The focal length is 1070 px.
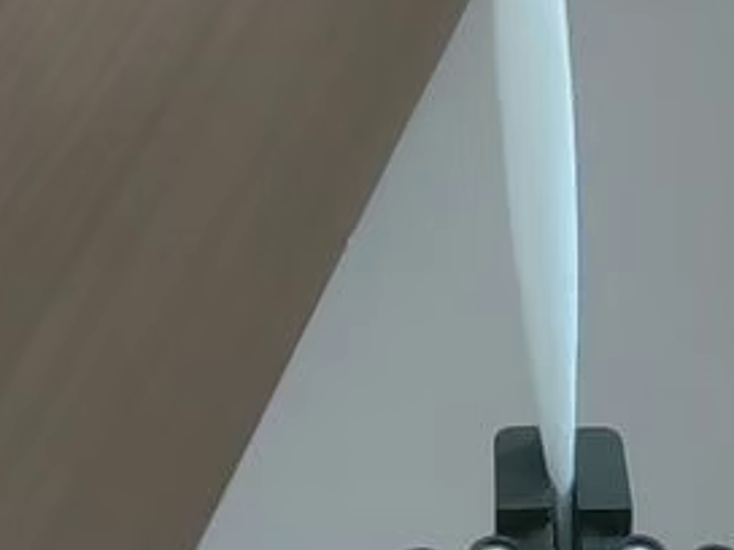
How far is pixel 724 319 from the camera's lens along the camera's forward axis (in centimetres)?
55.5

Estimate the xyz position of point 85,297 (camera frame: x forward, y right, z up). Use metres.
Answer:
(0.540, -0.134, -0.010)

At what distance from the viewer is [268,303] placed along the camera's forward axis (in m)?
0.658

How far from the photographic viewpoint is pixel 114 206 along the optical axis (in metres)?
0.536

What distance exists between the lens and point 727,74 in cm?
62.0

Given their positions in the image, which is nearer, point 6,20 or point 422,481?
point 6,20

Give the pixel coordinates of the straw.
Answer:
(535, 122)

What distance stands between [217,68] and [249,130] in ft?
0.162

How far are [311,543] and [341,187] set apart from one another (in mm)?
224

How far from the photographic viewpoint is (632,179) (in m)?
0.613

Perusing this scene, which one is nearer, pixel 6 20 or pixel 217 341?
pixel 6 20

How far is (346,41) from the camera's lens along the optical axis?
0.659 meters

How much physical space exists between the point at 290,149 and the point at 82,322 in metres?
0.164

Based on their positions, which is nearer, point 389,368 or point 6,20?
point 6,20

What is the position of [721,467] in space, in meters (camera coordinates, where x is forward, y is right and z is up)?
(0.524, 0.179, -0.098)

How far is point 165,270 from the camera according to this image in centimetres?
58.4

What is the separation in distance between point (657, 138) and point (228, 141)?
9.82 inches

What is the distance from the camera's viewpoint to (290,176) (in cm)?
64.5
